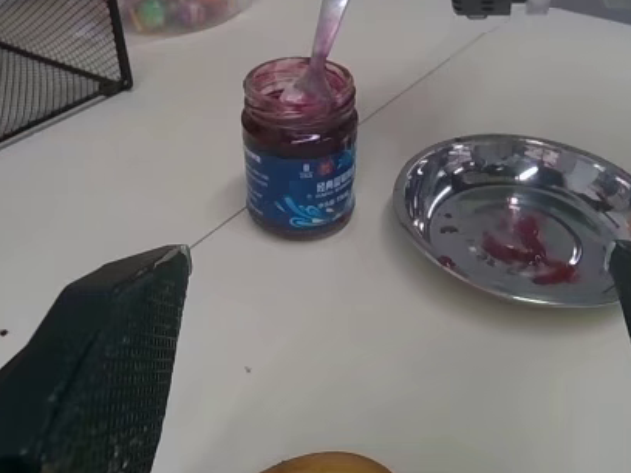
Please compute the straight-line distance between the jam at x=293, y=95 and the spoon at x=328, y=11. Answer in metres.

Looks like 0.050 meters.

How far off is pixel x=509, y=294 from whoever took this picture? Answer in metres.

The camera is 0.271 meters from pixel x=509, y=294.

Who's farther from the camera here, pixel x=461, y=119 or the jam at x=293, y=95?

I'd go with pixel x=461, y=119.

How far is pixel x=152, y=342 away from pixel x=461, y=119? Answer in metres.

0.381 meters

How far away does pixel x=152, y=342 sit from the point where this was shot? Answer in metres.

I'd say 0.084 meters.

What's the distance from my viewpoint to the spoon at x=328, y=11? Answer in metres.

It's roughly 0.304 meters from the lens.

